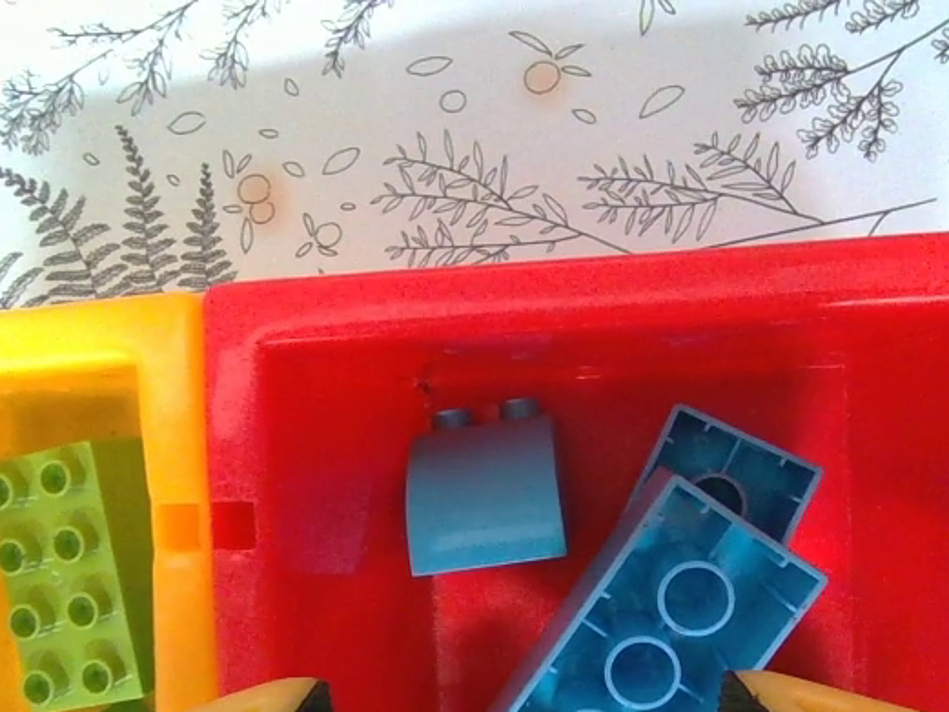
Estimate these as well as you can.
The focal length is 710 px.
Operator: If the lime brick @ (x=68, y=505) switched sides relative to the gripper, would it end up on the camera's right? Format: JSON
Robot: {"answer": "yes"}
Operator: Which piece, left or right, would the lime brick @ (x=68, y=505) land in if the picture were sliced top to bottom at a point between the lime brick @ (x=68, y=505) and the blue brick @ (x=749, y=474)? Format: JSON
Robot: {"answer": "left"}
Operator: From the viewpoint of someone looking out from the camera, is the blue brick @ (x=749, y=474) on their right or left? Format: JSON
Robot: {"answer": "right"}
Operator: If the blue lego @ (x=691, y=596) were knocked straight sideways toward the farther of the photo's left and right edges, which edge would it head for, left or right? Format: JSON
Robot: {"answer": "left"}
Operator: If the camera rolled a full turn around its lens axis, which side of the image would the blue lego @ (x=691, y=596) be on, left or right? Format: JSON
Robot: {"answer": "right"}
